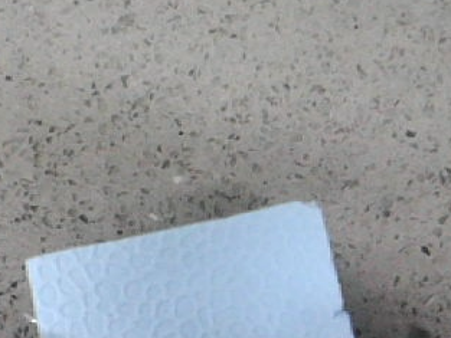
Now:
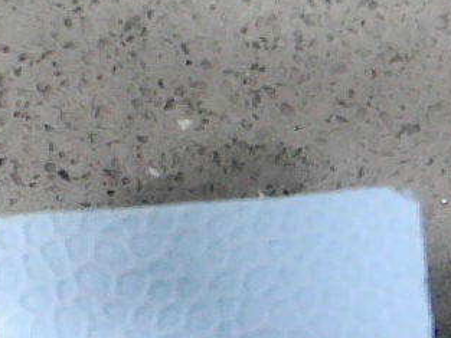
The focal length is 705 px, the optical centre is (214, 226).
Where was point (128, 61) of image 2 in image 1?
[134, 131]
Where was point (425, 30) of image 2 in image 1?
[362, 110]
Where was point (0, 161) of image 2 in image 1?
[34, 208]
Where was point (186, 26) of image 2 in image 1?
[179, 106]
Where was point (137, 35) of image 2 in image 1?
[141, 112]
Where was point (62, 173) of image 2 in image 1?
[82, 217]
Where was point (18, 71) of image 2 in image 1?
[48, 139]
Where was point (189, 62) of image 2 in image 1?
[181, 133]
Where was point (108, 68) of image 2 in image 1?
[119, 137]
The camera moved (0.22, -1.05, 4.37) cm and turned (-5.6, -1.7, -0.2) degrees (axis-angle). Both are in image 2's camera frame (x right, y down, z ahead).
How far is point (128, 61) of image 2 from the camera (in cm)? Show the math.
Match in image 1: (134, 131)
Lens distortion: small
Without the rotation = (134, 131) rotated by (5.6, 1.7, 0.2) degrees = (154, 60)
Disparity in x = 154 - 128 = 26 px
Pixels from centre = 154 - 214 = -60 px
Depth = (focal length * move right - pixels from centre * move ahead) / disparity = (705 * 0.22 - (-60) * 4.37) / 26 = (155.1 - (-262.2)) / 26 = 417.3 / 26 = 16.1 cm
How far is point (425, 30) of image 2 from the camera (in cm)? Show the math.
Match in image 1: (362, 110)
Lens distortion: small
Without the rotation = (362, 110) rotated by (5.6, 1.7, 0.2) degrees = (388, 37)
Disparity in x = 388 - 425 = -37 px
Pixels from centre = 388 - 214 = 174 px
Depth = (focal length * move right - pixels from centre * move ahead) / disparity = (705 * 0.22 - 174 * 4.37) / (-37) = (155.1 - 760.38) / (-37) = -605.28 / (-37) = 16.4 cm
